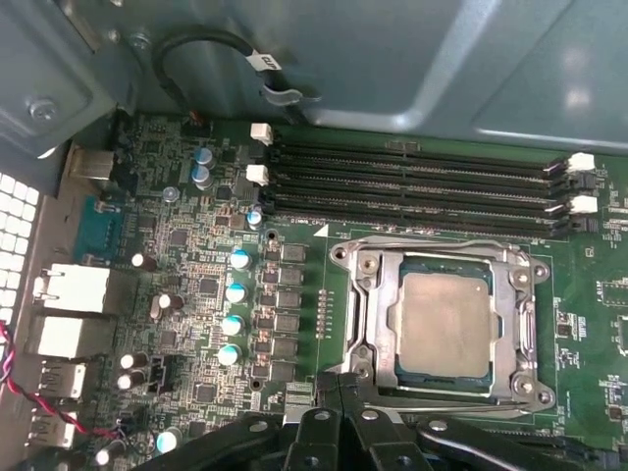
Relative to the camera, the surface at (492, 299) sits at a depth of seventeen centimetres.
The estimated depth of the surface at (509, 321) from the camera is seventeen centimetres.
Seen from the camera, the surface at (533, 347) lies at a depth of seventeen centimetres.
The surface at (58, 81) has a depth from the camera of twelve centimetres.
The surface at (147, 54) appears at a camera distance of fifteen centimetres.
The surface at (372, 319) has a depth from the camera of seventeen centimetres.
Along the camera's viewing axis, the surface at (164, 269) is eighteen centimetres out.
